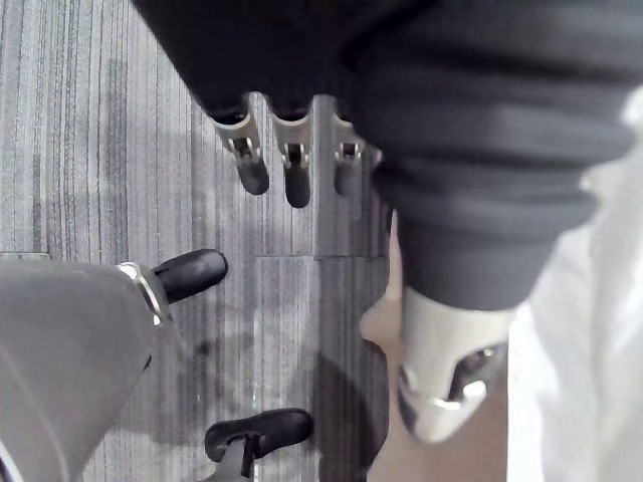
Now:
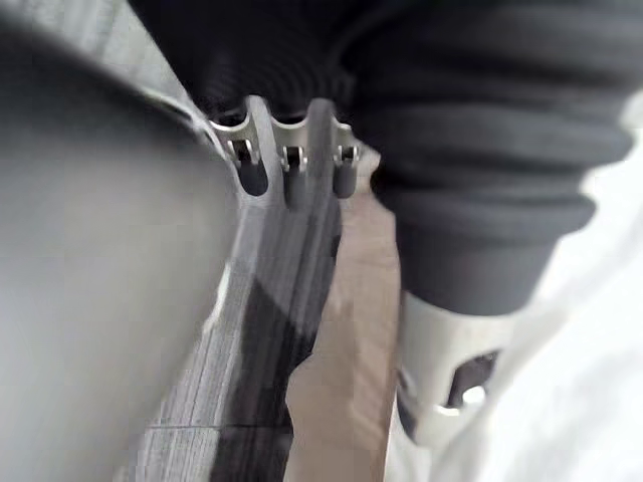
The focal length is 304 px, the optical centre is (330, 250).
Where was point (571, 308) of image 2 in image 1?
out of view
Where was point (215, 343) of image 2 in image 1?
hidden
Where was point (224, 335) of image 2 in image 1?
hidden
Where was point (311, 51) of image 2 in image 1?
on the gripper
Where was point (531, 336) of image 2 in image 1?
out of view
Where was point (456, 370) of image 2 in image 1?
on the gripper
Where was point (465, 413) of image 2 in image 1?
on the gripper
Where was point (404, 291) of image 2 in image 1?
on the gripper
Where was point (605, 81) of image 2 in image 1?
on the gripper
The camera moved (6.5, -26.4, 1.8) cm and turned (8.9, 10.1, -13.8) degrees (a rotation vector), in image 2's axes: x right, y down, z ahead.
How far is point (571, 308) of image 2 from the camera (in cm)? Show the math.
In image 1: out of view, so can't triangulate
Depth by eye ~ 15.6 cm
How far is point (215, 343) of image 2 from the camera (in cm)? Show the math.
In image 1: hidden, so can't triangulate
Depth by eye ~ 54.7 cm
